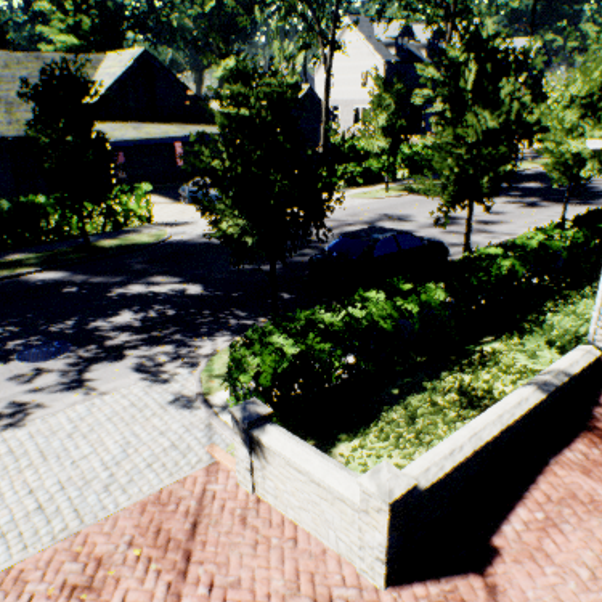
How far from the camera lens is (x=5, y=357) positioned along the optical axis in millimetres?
11924

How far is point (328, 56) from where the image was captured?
2851 cm

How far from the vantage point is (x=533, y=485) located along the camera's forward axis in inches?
250

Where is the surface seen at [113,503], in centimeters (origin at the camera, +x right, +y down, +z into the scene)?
(-276, 299, 757)

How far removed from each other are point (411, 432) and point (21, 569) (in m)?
5.70

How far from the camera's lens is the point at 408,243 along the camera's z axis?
1531 centimetres

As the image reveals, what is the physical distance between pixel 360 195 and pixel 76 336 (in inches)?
765

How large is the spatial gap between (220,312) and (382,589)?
960 cm

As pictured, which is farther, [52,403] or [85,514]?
[52,403]

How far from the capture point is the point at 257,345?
333 inches

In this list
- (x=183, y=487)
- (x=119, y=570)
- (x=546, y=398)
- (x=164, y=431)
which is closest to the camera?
(x=119, y=570)

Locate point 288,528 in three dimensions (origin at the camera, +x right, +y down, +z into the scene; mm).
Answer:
(-159, 2964, 6604)

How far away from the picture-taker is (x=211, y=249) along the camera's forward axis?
19.7 meters

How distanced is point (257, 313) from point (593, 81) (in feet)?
50.4

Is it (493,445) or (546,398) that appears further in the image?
(546,398)

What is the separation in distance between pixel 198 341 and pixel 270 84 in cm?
609

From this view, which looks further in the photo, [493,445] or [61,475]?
[61,475]

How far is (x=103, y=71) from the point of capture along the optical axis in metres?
32.4

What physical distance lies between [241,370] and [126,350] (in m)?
5.08

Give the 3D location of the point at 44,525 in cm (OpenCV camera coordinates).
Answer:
(-358, 315, 720)

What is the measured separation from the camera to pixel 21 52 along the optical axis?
3130 cm

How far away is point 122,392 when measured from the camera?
34.0 feet

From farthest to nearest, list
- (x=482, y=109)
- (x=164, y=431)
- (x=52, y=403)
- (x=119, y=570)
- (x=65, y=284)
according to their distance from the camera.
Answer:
(x=65, y=284)
(x=482, y=109)
(x=52, y=403)
(x=164, y=431)
(x=119, y=570)
